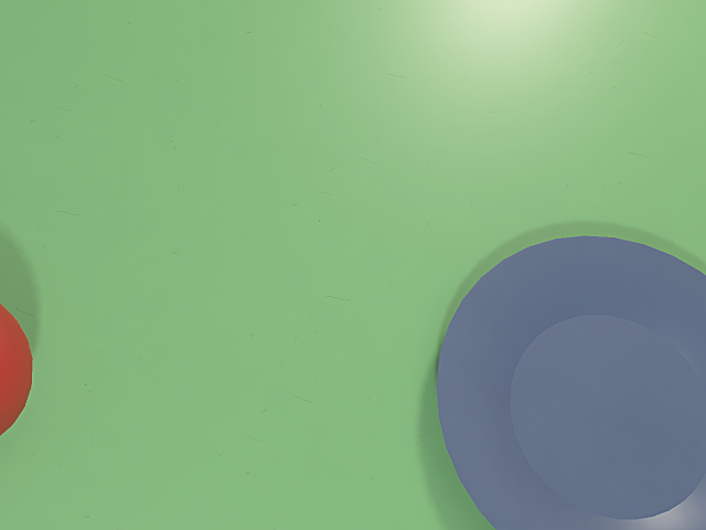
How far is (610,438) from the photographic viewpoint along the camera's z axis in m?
0.78

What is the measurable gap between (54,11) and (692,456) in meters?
0.44

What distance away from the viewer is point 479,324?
78.1 cm

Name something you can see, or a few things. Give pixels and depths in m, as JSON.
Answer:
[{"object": "plate", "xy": [609, 394], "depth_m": 0.791}]

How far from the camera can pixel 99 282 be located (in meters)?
0.76

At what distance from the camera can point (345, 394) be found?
76.0cm

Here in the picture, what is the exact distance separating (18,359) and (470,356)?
247 millimetres

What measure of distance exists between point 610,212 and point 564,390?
123mm

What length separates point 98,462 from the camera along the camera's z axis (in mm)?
715

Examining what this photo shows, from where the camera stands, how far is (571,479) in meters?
0.76

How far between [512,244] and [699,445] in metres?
0.15

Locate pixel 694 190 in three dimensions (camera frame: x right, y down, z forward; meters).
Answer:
(0.207, -0.045, 0.866)

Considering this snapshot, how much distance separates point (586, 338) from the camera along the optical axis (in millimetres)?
802

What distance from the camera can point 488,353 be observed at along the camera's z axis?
77.7 cm

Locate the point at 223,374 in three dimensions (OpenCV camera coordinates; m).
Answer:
(-0.069, 0.058, 0.750)
